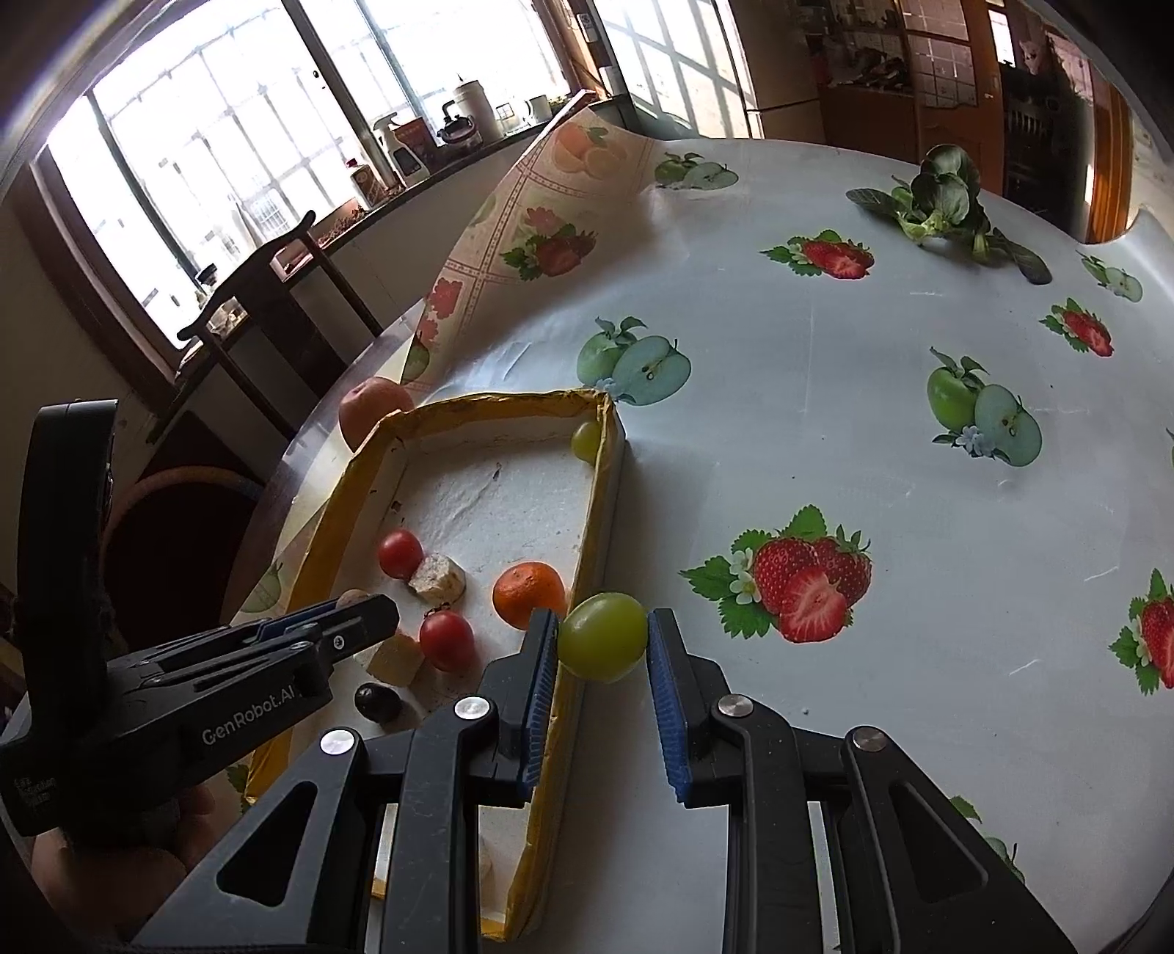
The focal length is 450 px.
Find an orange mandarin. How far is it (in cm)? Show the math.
Location: (530, 592)
Opposite edges: (493, 606), (562, 580)
Size in the image = √((562 − 493)² + (606 − 580)²) = 74 px
Actual size ≈ 3.7 cm
Distance = focal length × actual size ÷ size in the image = 450 × 3.7 ÷ 74 = 22.5 cm
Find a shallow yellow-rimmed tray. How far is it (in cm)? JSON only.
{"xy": [598, 514], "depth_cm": 22.3}
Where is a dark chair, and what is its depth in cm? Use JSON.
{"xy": [256, 309], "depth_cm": 79.5}
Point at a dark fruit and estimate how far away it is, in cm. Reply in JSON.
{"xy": [377, 701], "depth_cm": 21.0}
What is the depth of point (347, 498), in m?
0.283
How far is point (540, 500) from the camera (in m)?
0.279
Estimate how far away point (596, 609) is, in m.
0.116
